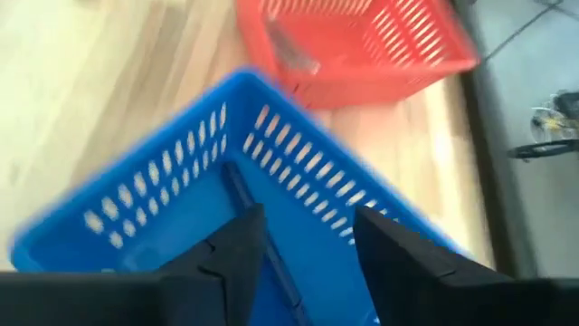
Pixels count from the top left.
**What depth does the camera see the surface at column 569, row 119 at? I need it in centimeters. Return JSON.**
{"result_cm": 180}

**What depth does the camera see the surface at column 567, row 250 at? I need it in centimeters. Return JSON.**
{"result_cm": 141}

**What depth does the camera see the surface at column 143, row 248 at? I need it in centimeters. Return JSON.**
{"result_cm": 14}

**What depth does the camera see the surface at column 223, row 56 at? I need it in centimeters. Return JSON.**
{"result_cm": 21}

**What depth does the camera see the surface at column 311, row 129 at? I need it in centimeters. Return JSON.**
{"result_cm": 14}

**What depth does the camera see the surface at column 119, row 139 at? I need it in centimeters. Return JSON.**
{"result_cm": 16}

